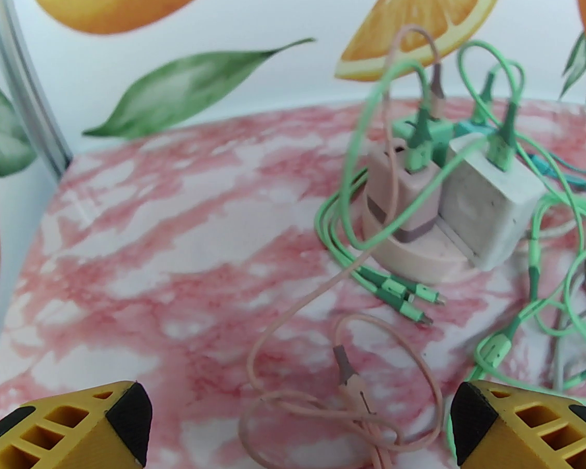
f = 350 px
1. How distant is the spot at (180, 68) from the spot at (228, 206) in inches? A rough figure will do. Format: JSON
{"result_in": 8}
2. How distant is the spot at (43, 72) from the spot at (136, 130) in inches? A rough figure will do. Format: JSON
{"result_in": 6}
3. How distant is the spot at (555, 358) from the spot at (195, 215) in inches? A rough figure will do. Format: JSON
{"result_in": 11}
